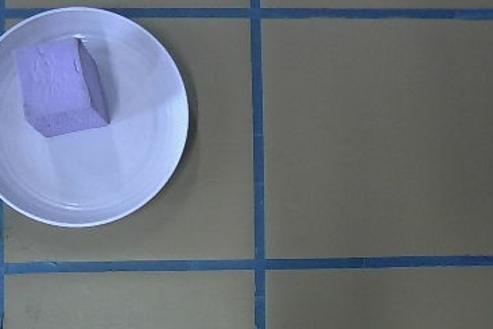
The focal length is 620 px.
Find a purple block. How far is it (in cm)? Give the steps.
Position in the image: (58, 76)
Endpoints: (52, 42), (69, 131)
Size in pixels = √((69 - 52)² + (131 - 42)²) = 91 px
Physical size ≈ 7.6 cm
Depth = focal length × physical size / size in pixels = 620 × 7.6 / 91 = 51.8 cm
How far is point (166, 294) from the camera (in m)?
0.579
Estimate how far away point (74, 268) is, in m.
0.578
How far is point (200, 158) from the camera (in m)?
0.587
